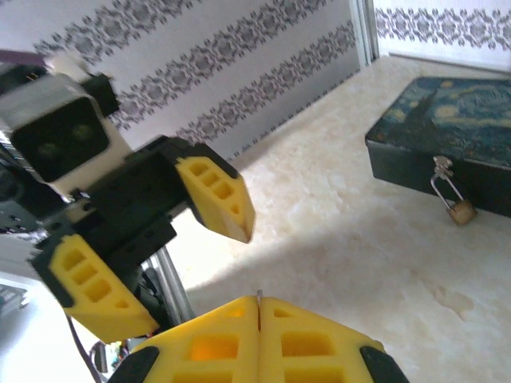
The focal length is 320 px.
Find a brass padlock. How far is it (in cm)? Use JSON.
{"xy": [461, 211], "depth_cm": 41.0}
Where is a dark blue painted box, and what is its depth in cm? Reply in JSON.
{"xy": [457, 119], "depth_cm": 43.5}
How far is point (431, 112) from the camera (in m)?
0.464
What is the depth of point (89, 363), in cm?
47.8
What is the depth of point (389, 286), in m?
0.401
